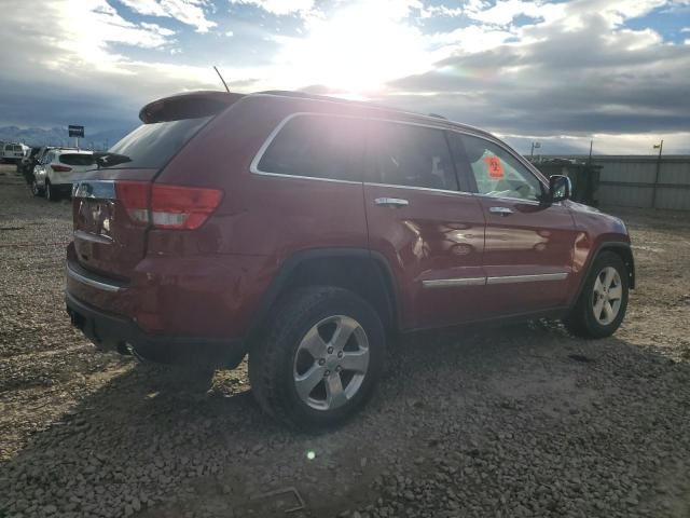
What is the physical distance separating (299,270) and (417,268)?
2.70 ft

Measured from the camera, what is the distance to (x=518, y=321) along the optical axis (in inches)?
166

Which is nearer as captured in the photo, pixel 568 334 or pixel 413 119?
pixel 413 119

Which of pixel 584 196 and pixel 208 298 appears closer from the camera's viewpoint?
pixel 208 298

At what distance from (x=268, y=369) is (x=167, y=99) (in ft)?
5.22

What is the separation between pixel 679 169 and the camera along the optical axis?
2208 centimetres

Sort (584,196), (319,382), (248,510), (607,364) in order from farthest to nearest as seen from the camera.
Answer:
(584,196) > (607,364) > (319,382) > (248,510)

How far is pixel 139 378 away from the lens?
367 centimetres

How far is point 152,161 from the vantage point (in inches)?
106

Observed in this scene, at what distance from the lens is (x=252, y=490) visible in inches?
98.1

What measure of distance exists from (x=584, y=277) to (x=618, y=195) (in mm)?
22301

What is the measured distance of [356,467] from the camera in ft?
8.87

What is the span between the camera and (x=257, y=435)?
298 centimetres

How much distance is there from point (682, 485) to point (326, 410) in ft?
5.93

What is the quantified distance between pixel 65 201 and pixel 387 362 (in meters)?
16.8

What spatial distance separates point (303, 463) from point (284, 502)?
323 millimetres

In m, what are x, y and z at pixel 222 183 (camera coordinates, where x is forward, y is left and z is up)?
(2.59, 0.59, 0.36)

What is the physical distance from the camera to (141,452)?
108 inches

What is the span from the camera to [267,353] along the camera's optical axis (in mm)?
2754

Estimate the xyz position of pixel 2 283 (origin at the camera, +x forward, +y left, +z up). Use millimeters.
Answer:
(6262, 3960, -281)

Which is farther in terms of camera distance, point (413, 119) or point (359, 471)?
point (413, 119)

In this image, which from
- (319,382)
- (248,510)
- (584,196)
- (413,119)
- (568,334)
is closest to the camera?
(248,510)

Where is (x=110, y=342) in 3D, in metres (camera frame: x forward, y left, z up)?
(2.75, 1.19, -0.42)
